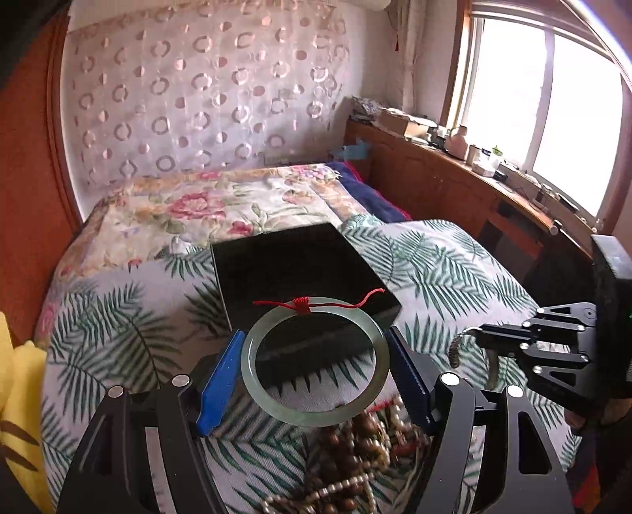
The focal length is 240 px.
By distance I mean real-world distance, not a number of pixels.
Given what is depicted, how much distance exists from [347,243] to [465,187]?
1.308m

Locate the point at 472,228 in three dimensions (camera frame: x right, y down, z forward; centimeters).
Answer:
(90.3, -23.2, 117.6)

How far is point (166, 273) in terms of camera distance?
0.251m

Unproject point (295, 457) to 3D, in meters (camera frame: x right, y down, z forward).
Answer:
(-0.015, 0.135, 0.136)

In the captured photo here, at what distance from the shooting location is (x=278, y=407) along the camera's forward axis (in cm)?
9.0

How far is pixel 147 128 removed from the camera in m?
1.265

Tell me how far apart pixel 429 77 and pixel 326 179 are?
1423 millimetres

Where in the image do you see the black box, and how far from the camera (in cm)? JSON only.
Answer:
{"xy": [294, 272], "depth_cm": 25.4}

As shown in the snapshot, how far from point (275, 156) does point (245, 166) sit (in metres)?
0.274

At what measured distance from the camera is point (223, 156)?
1.722m

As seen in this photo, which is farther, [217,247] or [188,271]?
[188,271]

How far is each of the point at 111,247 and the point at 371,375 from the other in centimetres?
88.1

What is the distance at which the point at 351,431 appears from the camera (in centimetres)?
14.1

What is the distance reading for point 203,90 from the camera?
1288mm

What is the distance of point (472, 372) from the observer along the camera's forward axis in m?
0.196

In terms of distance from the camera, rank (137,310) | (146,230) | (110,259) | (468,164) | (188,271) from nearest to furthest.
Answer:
(137,310) → (188,271) → (110,259) → (146,230) → (468,164)

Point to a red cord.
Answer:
[302,304]

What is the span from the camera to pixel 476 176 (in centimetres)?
105.6

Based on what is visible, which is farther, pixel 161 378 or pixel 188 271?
pixel 188 271
